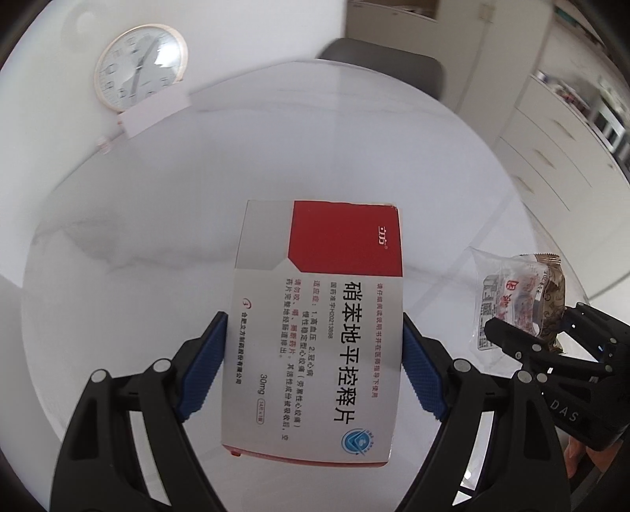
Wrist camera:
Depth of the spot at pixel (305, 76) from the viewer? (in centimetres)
~55.4 centimetres

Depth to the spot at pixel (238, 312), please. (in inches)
~4.3 inches

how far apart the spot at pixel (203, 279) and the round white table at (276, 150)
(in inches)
~9.4 inches

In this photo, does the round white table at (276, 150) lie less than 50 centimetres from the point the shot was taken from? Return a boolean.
true

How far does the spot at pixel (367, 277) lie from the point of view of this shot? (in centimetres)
~11.1 centimetres

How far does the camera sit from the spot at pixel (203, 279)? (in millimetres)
~269 millimetres

